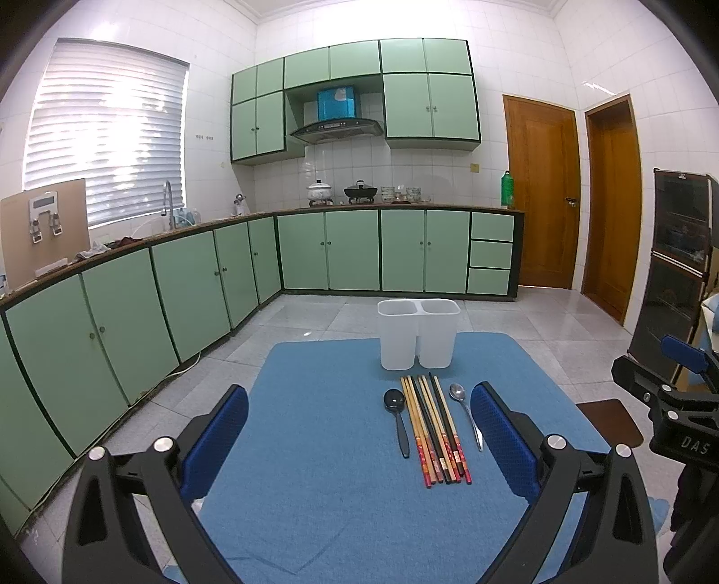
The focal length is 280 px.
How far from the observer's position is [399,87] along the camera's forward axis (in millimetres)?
1729

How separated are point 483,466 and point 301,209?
7.562 ft

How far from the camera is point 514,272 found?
79.65 inches

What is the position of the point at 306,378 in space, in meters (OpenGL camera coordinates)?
(-0.102, -0.140, -0.508)

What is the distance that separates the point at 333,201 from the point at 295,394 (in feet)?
8.059

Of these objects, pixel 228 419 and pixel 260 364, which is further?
pixel 260 364

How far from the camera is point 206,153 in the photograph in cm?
192.0

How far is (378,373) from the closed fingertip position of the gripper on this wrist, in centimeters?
39.8

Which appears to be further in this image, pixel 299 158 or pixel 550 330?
pixel 299 158

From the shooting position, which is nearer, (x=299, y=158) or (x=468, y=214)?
(x=468, y=214)

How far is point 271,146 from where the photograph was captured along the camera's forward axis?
2.135 metres

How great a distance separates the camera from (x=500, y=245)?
1.972 meters

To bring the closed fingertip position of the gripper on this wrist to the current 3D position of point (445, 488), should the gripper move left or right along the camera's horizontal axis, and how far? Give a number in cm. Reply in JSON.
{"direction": "right", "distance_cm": 10.6}

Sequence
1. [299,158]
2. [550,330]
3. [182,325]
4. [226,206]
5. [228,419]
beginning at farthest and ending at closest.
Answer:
[299,158], [226,206], [550,330], [182,325], [228,419]

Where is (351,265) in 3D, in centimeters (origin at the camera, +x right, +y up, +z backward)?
(-6.7, 34.1, -232.0)

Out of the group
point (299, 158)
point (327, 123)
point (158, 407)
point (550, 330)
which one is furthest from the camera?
point (299, 158)

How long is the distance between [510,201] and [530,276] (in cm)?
92.4

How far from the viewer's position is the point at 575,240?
2210 millimetres

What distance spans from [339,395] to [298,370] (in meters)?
0.115

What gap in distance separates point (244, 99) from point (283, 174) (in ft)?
3.166

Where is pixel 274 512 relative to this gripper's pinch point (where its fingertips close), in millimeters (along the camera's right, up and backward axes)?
(-100, -209, -116)

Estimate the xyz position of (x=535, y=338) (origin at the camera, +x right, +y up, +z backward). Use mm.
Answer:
(1162, -217, -1548)

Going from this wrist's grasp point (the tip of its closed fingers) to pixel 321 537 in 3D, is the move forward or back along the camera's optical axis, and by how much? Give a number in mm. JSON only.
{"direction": "forward", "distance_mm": 89}

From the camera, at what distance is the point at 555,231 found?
2245 mm

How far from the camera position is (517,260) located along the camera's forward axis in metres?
1.981

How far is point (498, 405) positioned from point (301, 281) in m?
2.474

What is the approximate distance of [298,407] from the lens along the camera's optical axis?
432 mm
